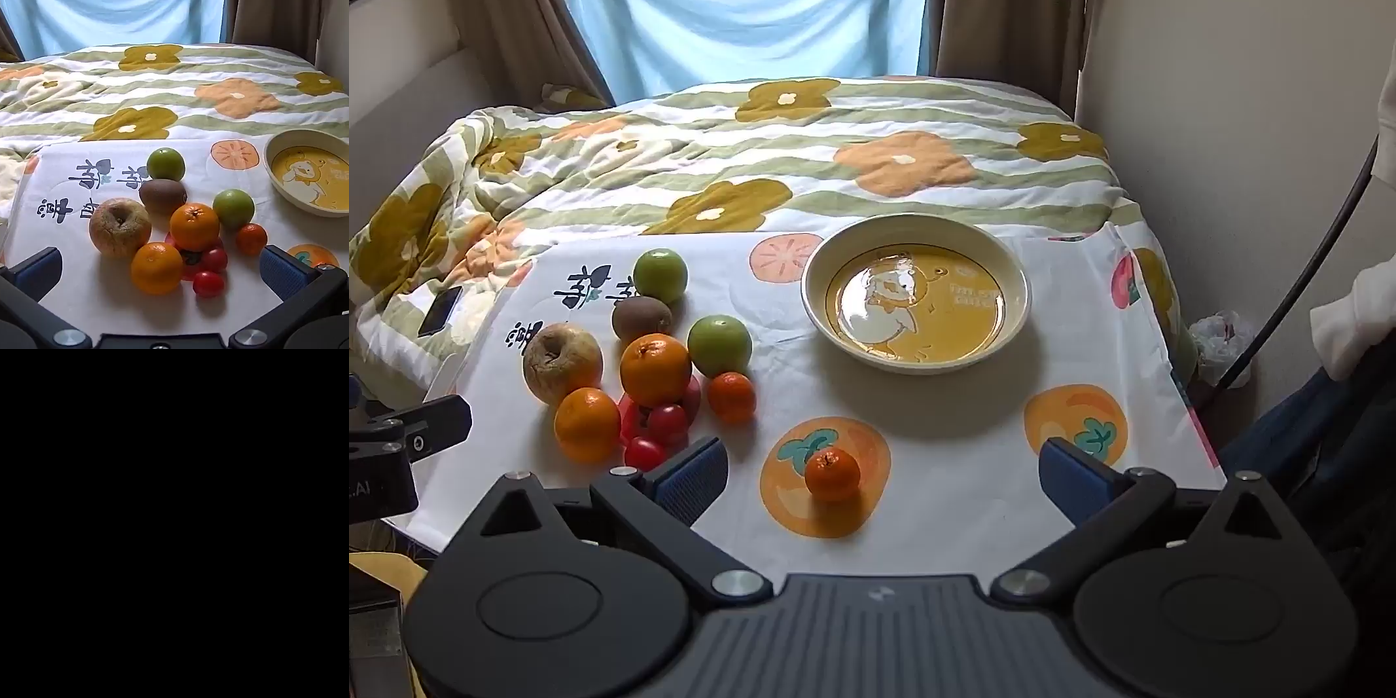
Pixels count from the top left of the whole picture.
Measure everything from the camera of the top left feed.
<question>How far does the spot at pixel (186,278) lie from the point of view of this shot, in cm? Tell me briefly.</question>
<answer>34.7 centimetres, roughly.</answer>
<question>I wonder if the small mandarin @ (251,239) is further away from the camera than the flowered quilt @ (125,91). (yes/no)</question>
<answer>No</answer>
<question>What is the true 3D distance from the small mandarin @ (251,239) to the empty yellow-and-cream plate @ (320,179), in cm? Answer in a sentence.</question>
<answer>I get 19.6 centimetres.</answer>
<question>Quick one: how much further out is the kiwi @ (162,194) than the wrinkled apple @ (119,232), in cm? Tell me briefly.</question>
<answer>Looks like 7.8 centimetres.</answer>
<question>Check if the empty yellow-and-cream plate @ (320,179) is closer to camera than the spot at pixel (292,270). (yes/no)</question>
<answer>No</answer>
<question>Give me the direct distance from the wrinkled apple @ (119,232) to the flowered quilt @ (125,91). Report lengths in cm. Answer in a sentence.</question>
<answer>The distance is about 84.2 centimetres.</answer>
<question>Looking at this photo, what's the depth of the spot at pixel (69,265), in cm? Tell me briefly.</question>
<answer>About 35.6 centimetres from the camera.</answer>
